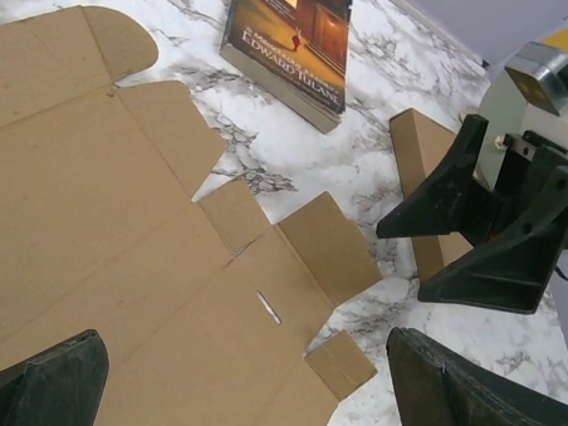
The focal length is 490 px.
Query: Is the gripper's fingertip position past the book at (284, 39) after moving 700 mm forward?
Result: yes
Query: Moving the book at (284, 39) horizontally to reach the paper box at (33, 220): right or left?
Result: left
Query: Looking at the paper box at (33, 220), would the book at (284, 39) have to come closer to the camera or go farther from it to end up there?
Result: closer
